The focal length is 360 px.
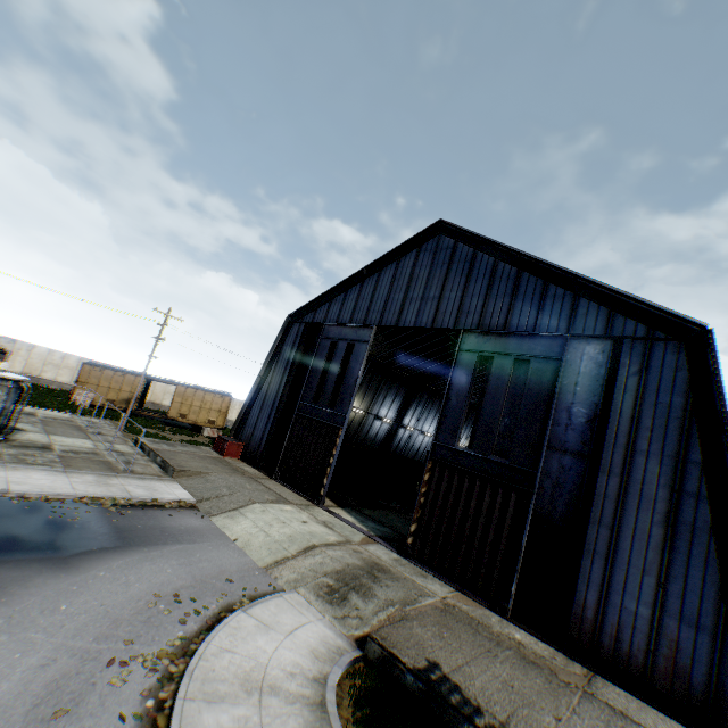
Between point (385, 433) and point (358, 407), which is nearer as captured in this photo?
point (358, 407)

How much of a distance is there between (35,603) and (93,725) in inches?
140

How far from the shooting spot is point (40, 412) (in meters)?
24.0

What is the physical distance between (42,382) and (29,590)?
35.0 metres

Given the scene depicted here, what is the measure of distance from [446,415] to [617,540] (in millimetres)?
7337

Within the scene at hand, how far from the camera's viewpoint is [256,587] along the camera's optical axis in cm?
1104

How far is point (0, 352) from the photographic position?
60.7 feet

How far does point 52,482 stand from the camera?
44.7ft

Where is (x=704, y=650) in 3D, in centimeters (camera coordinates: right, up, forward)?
(908, -763, 970)

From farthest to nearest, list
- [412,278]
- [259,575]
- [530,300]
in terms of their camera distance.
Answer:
1. [412,278]
2. [530,300]
3. [259,575]

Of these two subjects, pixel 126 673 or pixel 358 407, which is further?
pixel 358 407

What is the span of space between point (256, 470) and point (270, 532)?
9873 mm

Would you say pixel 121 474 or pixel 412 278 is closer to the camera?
pixel 121 474

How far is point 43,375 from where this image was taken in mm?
34406

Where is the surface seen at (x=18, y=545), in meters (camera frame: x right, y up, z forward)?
(-9.09, -4.78, 9.59)

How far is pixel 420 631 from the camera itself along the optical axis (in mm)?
9961

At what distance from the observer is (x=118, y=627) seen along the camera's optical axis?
7820 mm

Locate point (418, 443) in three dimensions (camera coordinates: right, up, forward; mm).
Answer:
(6568, -9611, 44250)

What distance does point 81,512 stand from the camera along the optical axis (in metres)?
12.4

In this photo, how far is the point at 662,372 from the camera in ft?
39.8

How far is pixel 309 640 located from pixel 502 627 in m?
6.66

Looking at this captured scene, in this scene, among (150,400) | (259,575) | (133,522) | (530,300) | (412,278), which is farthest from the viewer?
(150,400)

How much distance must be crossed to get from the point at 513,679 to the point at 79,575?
11.2 meters
